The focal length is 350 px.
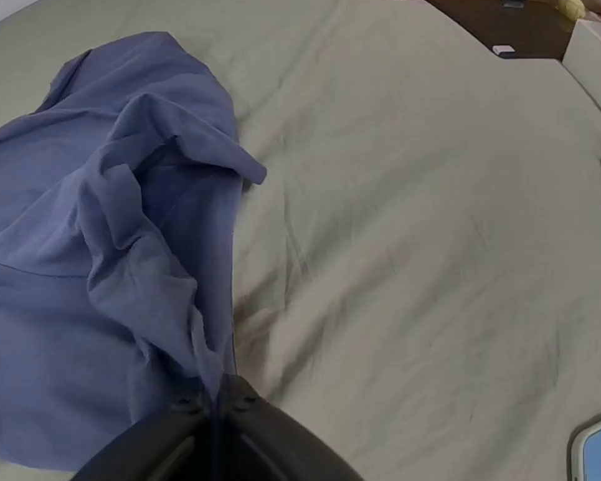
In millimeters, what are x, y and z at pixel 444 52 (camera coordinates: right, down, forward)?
(161, -190, 326)

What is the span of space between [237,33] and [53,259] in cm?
31.2

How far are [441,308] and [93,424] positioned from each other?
0.21 meters

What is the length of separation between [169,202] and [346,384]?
0.512ft

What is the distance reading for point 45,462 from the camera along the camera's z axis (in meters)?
0.14

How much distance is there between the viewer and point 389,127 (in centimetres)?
27.0

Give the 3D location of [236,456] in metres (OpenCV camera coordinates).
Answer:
(-0.013, 0.054, 0.077)

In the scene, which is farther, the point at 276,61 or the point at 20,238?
the point at 276,61

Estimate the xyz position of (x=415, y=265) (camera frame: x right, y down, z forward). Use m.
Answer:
(0.072, 0.015, 0.214)

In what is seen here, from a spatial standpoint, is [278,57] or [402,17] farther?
[402,17]

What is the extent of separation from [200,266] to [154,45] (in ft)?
0.81

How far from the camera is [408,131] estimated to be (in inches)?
10.56

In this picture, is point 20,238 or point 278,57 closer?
point 20,238

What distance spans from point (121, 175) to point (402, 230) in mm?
174

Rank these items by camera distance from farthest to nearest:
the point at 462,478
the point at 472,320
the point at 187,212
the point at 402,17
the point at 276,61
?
the point at 402,17
the point at 276,61
the point at 187,212
the point at 472,320
the point at 462,478

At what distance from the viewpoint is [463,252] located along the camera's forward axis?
0.22m

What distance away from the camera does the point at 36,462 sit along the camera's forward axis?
0.14 meters

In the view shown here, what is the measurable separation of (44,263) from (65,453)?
128mm

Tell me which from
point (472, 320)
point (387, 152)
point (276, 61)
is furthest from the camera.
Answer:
point (276, 61)

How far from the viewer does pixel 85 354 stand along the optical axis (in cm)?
17.3

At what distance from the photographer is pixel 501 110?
28.2 cm

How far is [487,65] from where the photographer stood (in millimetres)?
317

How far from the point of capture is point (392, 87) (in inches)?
11.64
